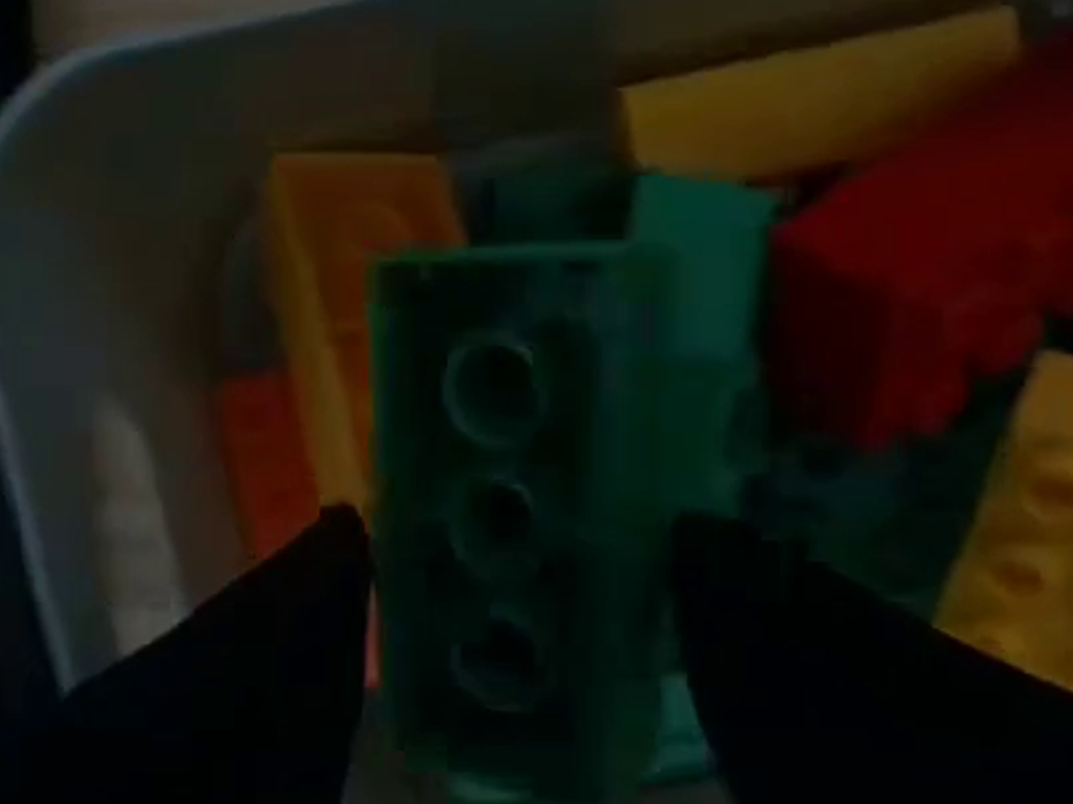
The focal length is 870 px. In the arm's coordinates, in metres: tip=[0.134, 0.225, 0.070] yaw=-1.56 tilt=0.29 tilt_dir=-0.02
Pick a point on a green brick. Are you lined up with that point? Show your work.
Green brick: at (520, 331)
Spot straight below the gripper: (532, 557)
Error right in the picture ≈ -0.003 m
Error up in the picture ≈ 0.028 m
Picture right, in the arm's axes = (cos(yaw), sin(yaw)) = (cos(-1.56), sin(-1.56)) = (0.011, -1.000)
Picture up, in the arm's axes = (-sin(yaw), cos(yaw)) = (1.000, 0.011)
Move = error right · picture right + error up · picture up = -0.003 · (0.011, -1.000) + 0.028 · (1.000, 0.011) = (0.028, 0.003) m
New position = tip + move = (0.134, 0.225) + (0.028, 0.003) = (0.162, 0.228) m
Distance to move = √(0.028² + 0.003²) = 0.028 m
Lined up (within 0.02 m)? 0.028 ≥ 0.02, so no
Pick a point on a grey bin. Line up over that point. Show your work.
Grey bin: at (485, 54)
Spot straight below the gripper: (532, 557)
Error right in the picture ≈ -0.005 m
Error up in the picture ≈ 0.068 m
Picture right, in the arm's axes = (cos(yaw), sin(yaw)) = (cos(-1.56), sin(-1.56)) = (0.011, -1.000)
Picture up, in the arm's axes = (-sin(yaw), cos(yaw)) = (1.000, 0.011)
Move = error right · picture right + error up · picture up = -0.005 · (0.011, -1.000) + 0.068 · (1.000, 0.011) = (0.068, 0.006) m
New position = tip + move = (0.134, 0.225) + (0.068, 0.006) = (0.202, 0.231) m
Distance to move = √(0.068² + 0.006²) = 0.068 m
Lined up before the move (within 0.02 m)? 0.068 ≥ 0.02, so no
